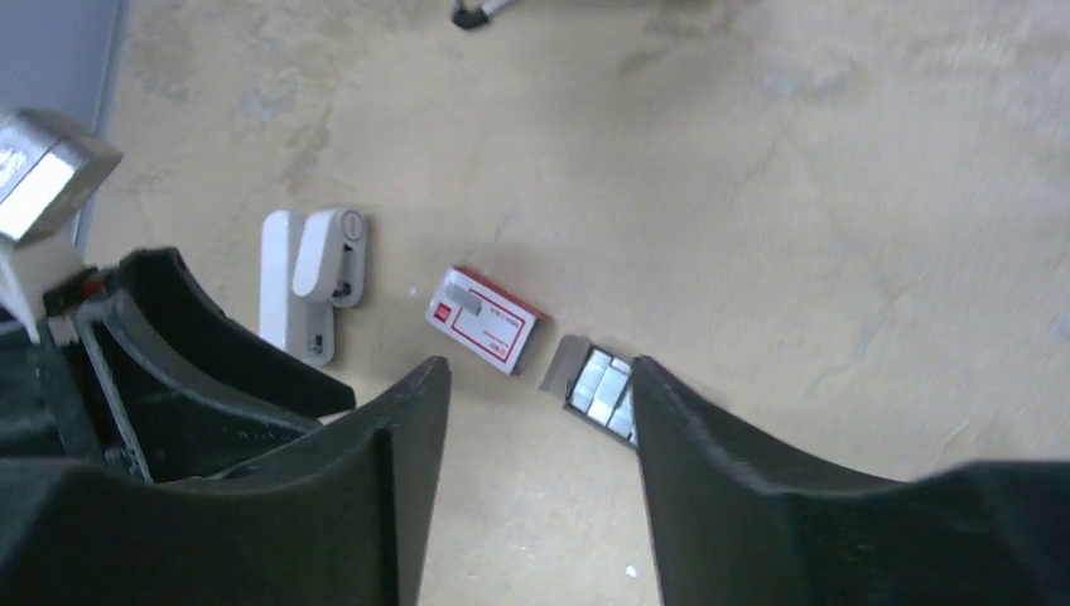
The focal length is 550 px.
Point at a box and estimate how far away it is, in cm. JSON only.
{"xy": [488, 321], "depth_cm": 31.3}
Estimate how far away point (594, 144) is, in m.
0.313
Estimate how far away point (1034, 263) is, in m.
0.225
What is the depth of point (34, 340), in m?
0.187
